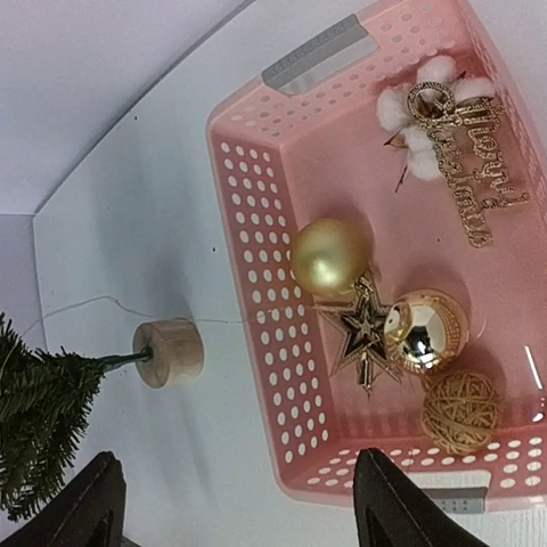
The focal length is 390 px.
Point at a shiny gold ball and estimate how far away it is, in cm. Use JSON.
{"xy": [329, 251], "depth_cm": 26.5}
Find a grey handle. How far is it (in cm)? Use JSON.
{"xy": [347, 42], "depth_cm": 21.3}
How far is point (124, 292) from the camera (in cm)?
54.2
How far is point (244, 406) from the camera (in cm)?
39.0
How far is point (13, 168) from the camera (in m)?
0.62
